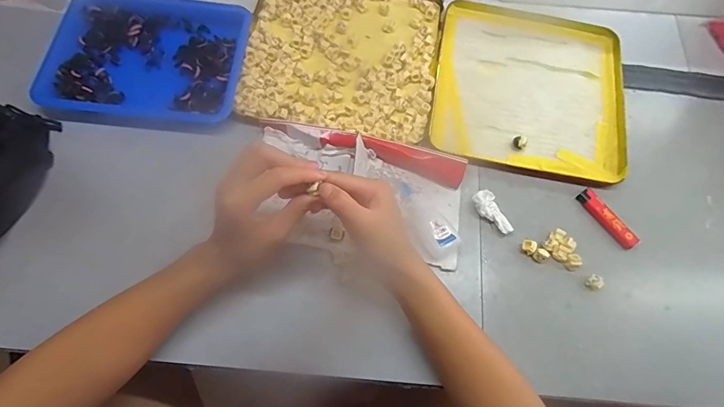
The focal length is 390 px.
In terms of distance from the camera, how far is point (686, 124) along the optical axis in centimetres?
49.1

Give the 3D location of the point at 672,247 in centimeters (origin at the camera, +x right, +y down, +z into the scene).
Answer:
(35.0, 5.0, 42.9)

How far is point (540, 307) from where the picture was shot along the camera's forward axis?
0.403 m

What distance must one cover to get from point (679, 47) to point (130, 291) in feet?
2.468

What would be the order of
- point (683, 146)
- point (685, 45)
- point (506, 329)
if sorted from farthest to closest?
point (685, 45) > point (683, 146) > point (506, 329)

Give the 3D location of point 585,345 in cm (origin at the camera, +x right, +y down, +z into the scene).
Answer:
(22.9, 14.6, 39.0)

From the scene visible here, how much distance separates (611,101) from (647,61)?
0.118 m

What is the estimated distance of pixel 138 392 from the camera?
0.464 meters

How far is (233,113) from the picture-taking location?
17.30 inches

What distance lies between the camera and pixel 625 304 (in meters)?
0.405

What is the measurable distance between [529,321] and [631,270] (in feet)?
0.438

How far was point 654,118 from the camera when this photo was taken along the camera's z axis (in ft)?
1.637

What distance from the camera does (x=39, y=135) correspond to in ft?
1.387

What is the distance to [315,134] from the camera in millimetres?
432

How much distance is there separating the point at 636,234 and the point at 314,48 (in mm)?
443

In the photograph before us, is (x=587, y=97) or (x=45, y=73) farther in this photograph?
(x=587, y=97)

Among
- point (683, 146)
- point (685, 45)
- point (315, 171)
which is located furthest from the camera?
point (685, 45)

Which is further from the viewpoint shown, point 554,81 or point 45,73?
point 554,81

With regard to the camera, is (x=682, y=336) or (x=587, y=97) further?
(x=587, y=97)

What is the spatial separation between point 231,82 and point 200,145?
0.272 feet

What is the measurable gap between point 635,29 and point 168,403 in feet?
2.670

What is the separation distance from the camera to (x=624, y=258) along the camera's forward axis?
423mm

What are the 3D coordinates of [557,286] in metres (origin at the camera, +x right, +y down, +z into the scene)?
(0.211, 0.090, 0.412)
